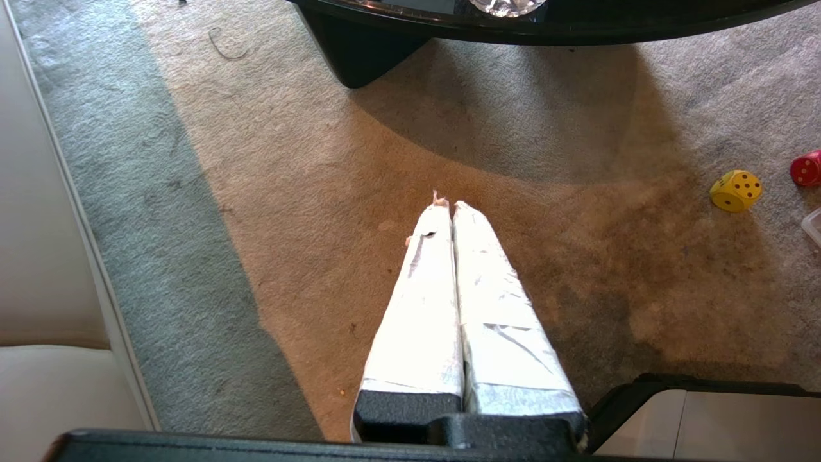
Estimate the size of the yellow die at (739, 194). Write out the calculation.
Physical size ≈ 6.0 cm
Opposite edges: (722, 177), (751, 205)
Apparent size = √((751 − 722)² + (205 − 177)²) = 40 px
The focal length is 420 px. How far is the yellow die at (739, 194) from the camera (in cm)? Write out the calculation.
Distance = focal length × physical size ÷ apparent size = 420 × 6.0 ÷ 40 = 63.0 cm
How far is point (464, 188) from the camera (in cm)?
70.8
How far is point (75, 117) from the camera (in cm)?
75.9
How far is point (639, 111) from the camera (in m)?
0.741
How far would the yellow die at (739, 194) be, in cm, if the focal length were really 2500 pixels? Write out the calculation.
Distance = focal length × physical size ÷ apparent size = 2500 × 6.0 ÷ 40 = 375.0 cm
